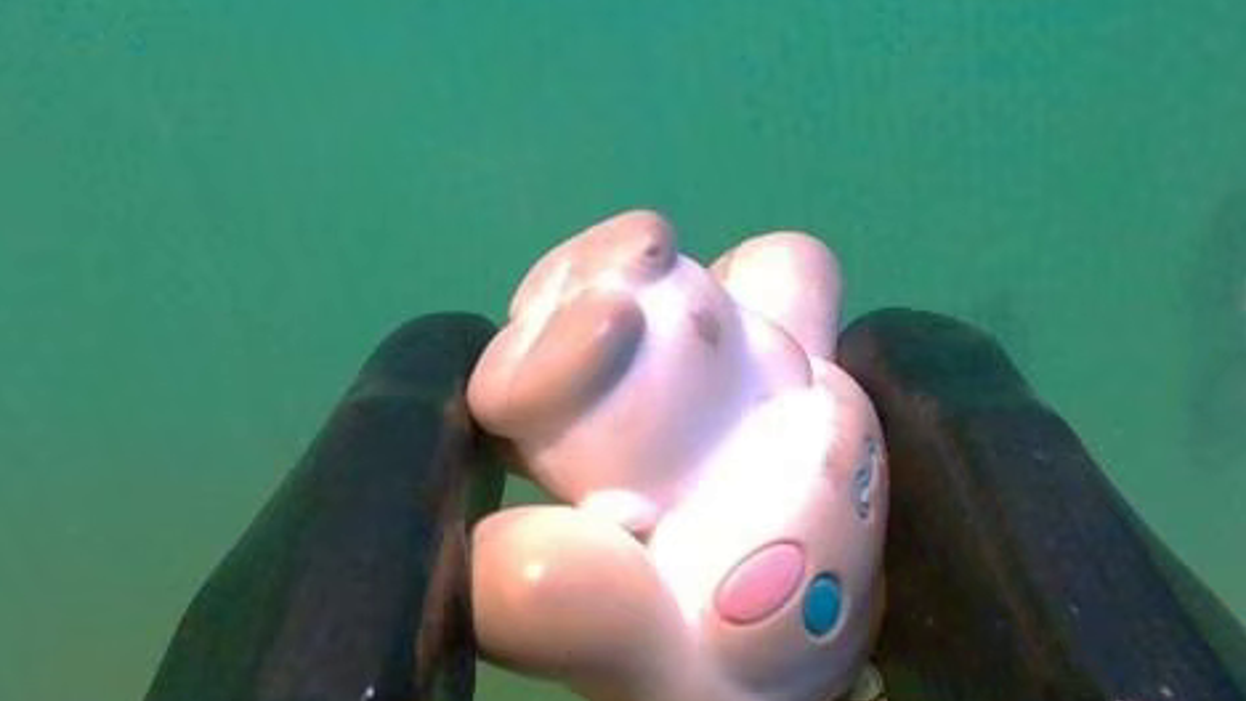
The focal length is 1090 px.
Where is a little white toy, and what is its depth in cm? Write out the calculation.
Position in the image: (668, 394)
Endpoints: (537, 483), (886, 483)
Size in the image = 886 - 537 = 349 px
Physical size ~ 2.6 cm
Depth = focal length * physical size / size in the image = 1090 * 2.6 / 349 = 8.1 cm
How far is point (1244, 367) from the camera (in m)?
0.180
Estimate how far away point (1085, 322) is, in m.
0.169
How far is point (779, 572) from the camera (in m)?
0.075
